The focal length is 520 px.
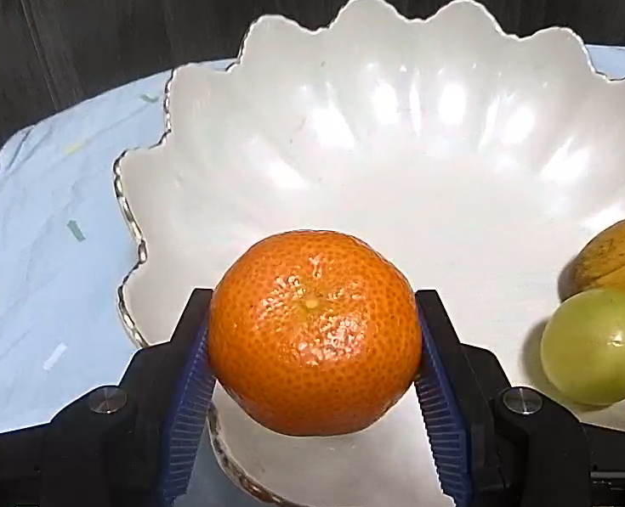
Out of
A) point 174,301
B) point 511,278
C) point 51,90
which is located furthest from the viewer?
point 51,90

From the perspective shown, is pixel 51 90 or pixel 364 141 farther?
pixel 51 90

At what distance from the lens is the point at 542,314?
0.22 metres

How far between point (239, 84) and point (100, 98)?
0.13 meters

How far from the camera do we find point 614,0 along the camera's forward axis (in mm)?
394

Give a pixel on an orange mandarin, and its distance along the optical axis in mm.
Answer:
(315, 329), 92 mm

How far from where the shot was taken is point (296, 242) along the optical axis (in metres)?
0.10

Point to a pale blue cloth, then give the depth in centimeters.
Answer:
(21,239), 24.2 centimeters

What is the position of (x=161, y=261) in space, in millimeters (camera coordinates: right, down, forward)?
(-53, 4, 180)

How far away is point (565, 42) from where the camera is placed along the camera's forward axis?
256 millimetres

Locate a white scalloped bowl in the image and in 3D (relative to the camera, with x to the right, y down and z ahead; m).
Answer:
(405,137), at (0.052, -0.064, 0.281)

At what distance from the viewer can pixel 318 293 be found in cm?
9.5

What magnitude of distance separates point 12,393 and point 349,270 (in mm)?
174

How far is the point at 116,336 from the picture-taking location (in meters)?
0.22

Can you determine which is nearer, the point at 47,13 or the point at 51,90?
the point at 47,13

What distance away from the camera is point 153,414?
3.04 inches

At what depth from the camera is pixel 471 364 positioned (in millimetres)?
90

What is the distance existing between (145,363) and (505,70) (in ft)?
0.86

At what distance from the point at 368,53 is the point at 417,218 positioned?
0.10 meters

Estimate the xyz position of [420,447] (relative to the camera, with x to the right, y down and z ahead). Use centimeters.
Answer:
(4.0, 7.4, 18.5)
